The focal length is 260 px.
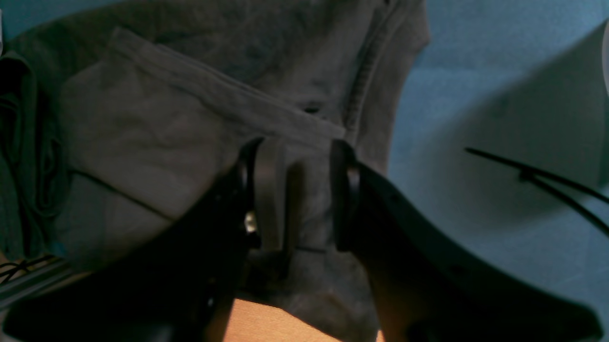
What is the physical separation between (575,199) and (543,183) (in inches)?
0.81

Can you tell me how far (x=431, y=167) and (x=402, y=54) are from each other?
0.07 meters

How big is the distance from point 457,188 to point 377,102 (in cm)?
7.3

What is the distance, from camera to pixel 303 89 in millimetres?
119

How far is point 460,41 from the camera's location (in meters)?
0.14

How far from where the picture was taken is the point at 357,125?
0.473ft

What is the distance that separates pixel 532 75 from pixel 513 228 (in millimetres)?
89

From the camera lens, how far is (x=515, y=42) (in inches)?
5.60

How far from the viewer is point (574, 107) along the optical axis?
0.466ft

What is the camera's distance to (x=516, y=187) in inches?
5.98

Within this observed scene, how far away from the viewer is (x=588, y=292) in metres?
0.15

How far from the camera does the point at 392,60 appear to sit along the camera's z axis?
0.14 m

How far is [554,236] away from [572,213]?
0.02 m

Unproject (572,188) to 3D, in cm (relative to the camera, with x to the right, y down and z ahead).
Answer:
(15.4, 1.0, 14.7)

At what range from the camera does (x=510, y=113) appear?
14.7 cm

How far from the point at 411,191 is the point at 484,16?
10.5cm

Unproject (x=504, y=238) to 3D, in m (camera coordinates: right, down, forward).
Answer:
(0.121, 0.041, 0.157)

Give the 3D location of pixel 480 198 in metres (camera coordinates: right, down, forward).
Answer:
(0.106, 0.016, 0.156)
